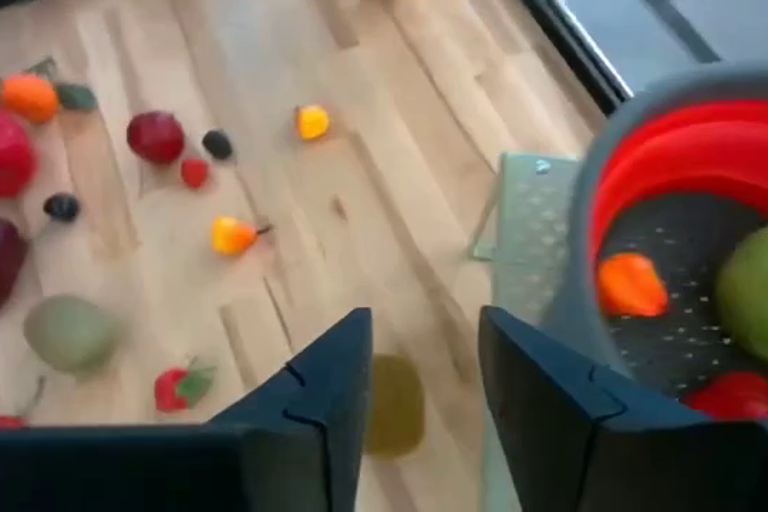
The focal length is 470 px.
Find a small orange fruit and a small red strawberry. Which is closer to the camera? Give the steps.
Small orange fruit: at (29, 97), depth ≈ 41.4 cm
Small red strawberry: at (184, 383), depth ≈ 34.1 cm
Comparison: 34.1 < 41.4
Closer to the camera: small red strawberry
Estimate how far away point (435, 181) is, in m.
0.424
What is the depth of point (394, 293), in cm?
38.8
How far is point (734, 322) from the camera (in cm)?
21.1
